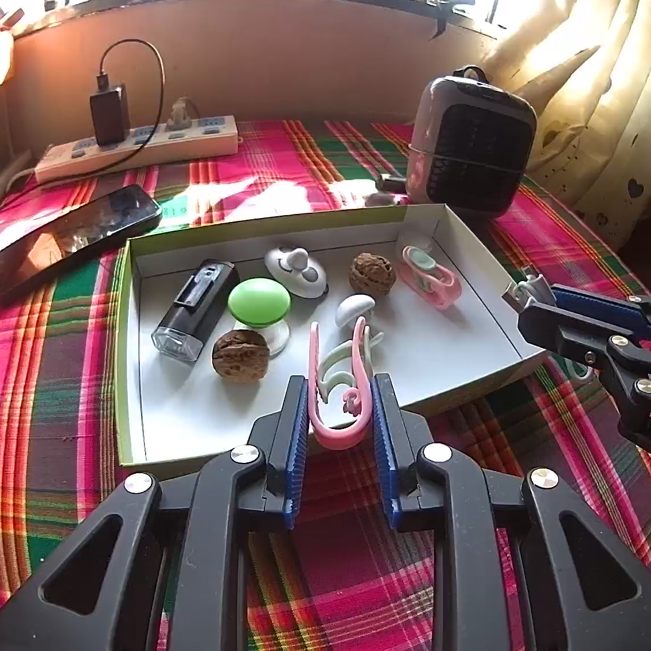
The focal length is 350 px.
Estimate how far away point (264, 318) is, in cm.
17.5
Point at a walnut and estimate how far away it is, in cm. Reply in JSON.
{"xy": [240, 357], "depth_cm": 16.7}
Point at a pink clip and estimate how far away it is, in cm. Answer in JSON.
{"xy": [358, 398], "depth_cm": 11.1}
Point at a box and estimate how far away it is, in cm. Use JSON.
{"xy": [176, 413], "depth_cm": 16.1}
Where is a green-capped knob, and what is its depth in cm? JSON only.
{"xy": [259, 302], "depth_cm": 18.1}
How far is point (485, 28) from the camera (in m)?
0.444
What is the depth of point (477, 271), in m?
0.250
